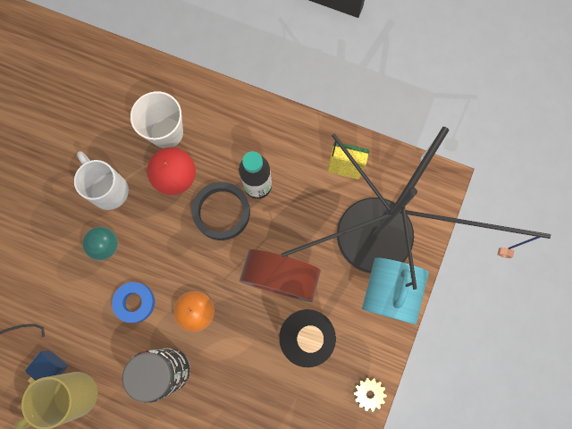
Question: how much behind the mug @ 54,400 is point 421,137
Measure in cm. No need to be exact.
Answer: 104

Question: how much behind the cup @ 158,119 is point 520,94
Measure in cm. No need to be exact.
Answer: 97

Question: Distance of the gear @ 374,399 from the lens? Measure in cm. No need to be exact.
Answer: 89

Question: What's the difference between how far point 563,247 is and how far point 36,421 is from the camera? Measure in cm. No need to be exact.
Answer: 105

